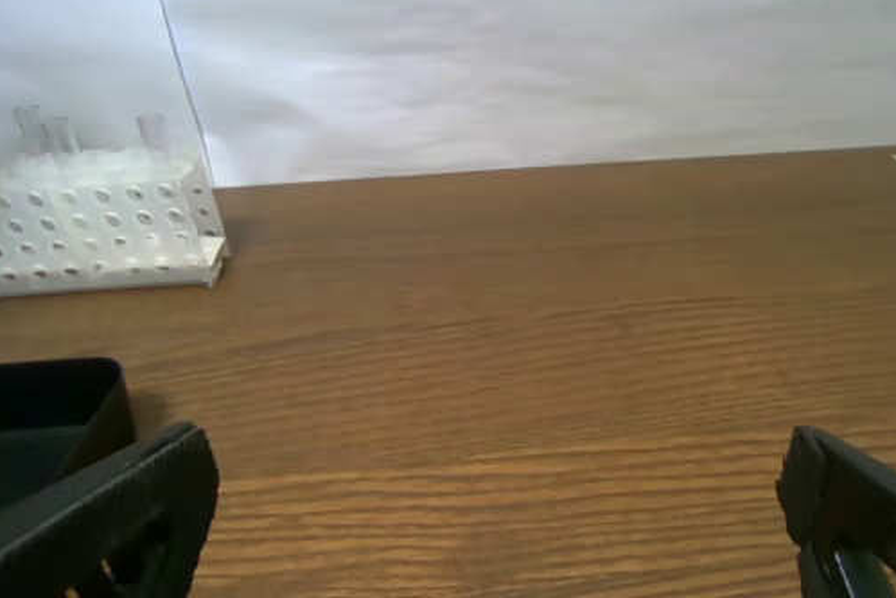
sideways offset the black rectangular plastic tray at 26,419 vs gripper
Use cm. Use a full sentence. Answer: Lining my fingers up with the black rectangular plastic tray at 26,419 takes a sideways move of 27.5 centimeters to the left.
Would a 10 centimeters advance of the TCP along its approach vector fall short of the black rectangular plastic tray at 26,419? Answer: yes
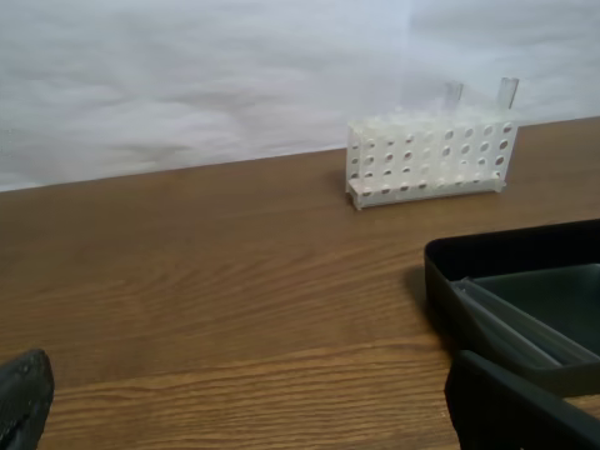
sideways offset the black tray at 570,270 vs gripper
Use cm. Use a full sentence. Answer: Lining my fingers up with the black tray at 570,270 takes a sideways move of 27.5 centimeters to the right.
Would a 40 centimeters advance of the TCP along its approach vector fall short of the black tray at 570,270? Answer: no
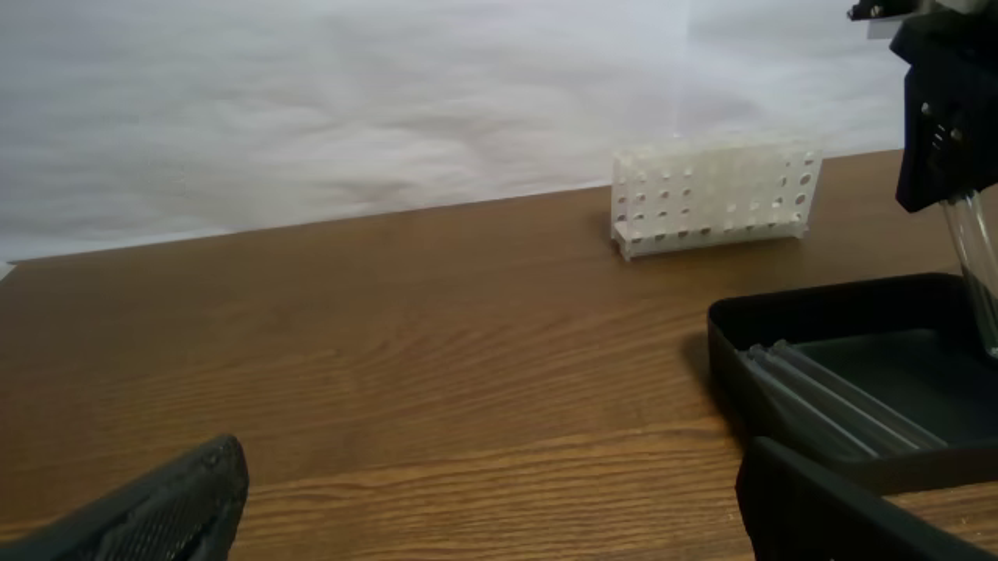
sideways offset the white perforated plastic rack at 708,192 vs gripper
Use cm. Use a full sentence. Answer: Lining my fingers up with the white perforated plastic rack at 708,192 takes a sideways move of 18.6 centimeters to the right.
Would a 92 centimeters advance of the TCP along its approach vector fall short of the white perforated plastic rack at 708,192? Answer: no
